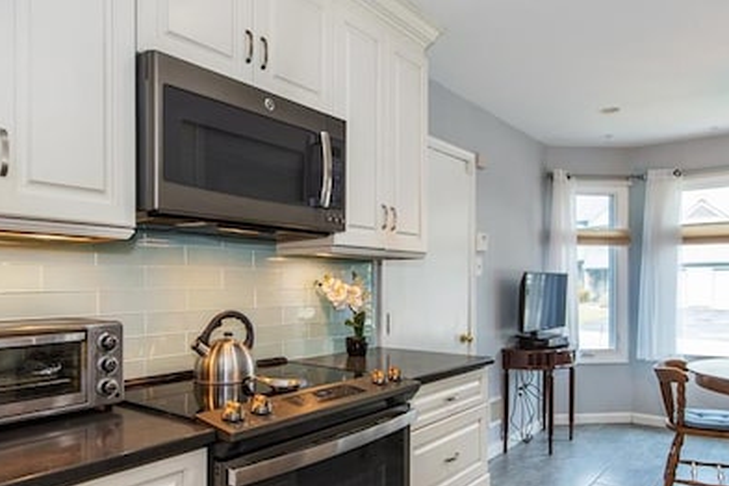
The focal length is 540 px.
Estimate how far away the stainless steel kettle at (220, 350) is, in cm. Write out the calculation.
Edges: (225, 310), (224, 385)
True size: about 24.4 cm
Size in the image = sqrt((225 - 224)^2 + (385 - 310)^2) = 75 px
Depth = focal length * true size / size in the image = 540 * 24.4 / 75 = 175.7 cm
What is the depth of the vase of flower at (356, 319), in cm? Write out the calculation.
Edges: (325, 274), (365, 355)
True size: about 42.6 cm
Size in the image = sqrt((365 - 325)^2 + (355 - 274)^2) = 90 px
Depth = focal length * true size / size in the image = 540 * 42.6 / 90 = 255.6 cm
